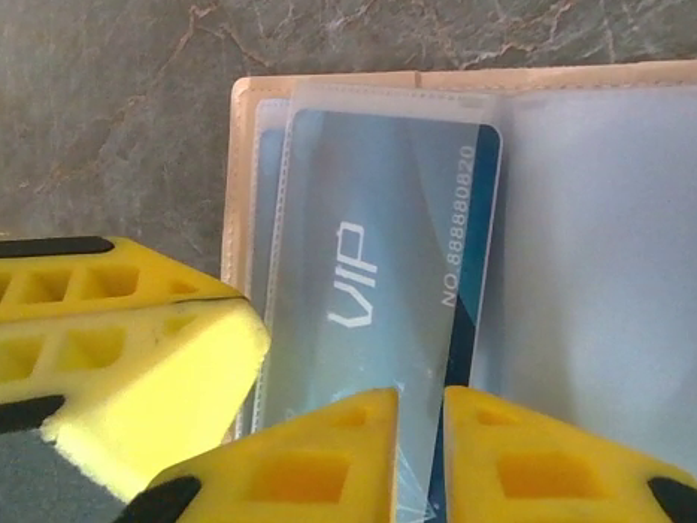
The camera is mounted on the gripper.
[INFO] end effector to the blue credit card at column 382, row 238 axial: 3.2 centimetres.
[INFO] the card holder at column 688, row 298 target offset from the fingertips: Right by 3.8 centimetres, up by 2.3 centimetres and back by 0.0 centimetres.
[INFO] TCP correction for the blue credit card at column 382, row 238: Left by 0.8 centimetres and up by 1.4 centimetres.
